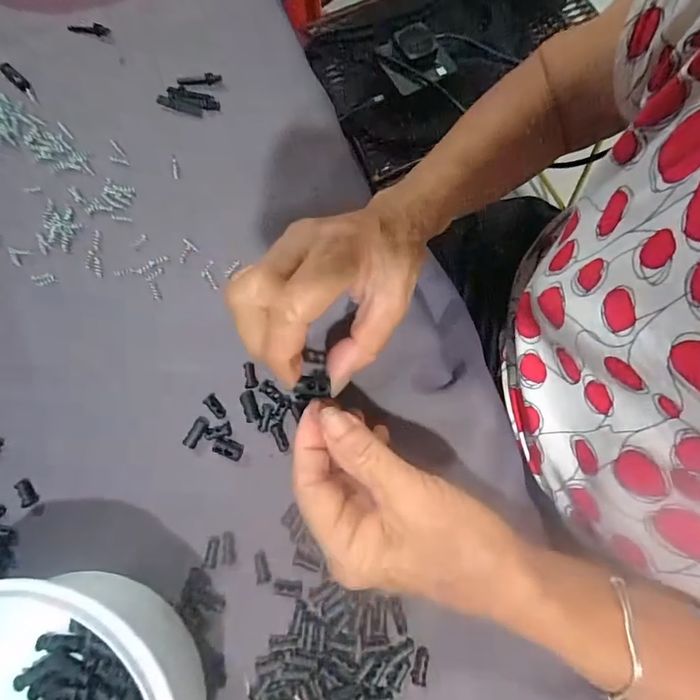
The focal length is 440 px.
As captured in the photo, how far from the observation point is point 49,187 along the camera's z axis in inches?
12.61

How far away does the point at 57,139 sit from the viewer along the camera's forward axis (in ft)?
1.079

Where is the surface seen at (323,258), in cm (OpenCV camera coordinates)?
(-1.2, -4.1, 19.9)

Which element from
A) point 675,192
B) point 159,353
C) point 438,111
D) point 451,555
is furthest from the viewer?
point 438,111

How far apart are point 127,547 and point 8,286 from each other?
197 millimetres

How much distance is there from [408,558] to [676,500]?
145 mm

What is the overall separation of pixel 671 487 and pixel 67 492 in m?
0.348

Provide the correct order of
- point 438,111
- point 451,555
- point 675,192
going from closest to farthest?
point 451,555 < point 675,192 < point 438,111

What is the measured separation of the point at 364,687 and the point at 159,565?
14.1cm

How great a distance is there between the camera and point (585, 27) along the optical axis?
0.926 ft

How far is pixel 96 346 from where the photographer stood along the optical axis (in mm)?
303

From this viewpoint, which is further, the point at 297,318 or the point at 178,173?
the point at 178,173

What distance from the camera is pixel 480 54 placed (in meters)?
0.518

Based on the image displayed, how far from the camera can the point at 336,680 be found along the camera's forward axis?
252 mm

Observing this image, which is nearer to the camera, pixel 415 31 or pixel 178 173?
pixel 178 173

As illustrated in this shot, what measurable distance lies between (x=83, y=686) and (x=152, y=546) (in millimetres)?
73

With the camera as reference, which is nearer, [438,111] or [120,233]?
[120,233]

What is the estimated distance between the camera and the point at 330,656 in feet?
0.836

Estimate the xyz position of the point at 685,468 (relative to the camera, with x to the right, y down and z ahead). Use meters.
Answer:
(0.162, 0.057, 0.212)

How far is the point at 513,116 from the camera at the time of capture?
28.4cm

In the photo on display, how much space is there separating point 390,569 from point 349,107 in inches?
19.62

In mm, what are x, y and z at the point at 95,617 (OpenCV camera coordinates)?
(-115, 121, 199)

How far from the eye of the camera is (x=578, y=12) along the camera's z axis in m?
0.553
